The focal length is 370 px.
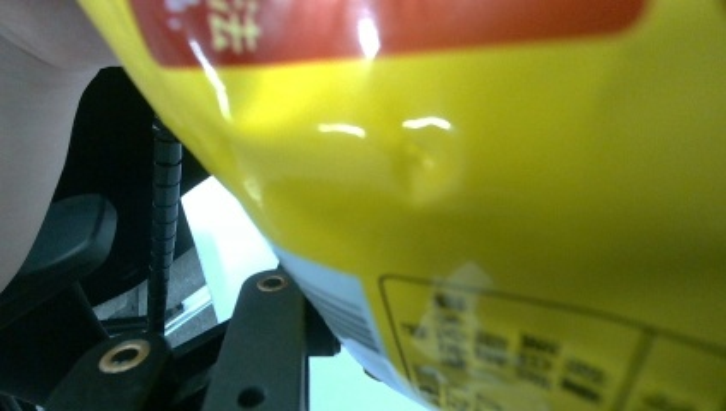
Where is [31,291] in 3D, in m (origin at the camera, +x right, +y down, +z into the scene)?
(-0.190, 0.050, 0.212)

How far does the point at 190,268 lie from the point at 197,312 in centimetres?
21.4

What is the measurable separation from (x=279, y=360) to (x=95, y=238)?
0.221 meters

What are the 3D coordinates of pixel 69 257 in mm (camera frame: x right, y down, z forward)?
(-173, 31, 218)

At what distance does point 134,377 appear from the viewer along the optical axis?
0.213 ft

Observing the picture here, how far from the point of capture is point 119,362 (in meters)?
0.068

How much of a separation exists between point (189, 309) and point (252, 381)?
1.324 meters

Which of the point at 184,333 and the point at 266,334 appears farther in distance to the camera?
the point at 184,333

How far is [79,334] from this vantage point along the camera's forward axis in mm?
255

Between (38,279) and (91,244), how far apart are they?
0.031m

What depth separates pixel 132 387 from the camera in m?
0.063

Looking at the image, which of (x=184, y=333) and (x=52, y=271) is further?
(x=184, y=333)

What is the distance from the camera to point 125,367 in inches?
2.64

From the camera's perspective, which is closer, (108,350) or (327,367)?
(108,350)

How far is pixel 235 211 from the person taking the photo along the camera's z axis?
34.5 cm

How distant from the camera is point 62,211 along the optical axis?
24.8 centimetres

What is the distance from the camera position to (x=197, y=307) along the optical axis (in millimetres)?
1216

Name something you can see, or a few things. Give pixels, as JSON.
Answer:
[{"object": "yellow foil", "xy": [480, 213]}]
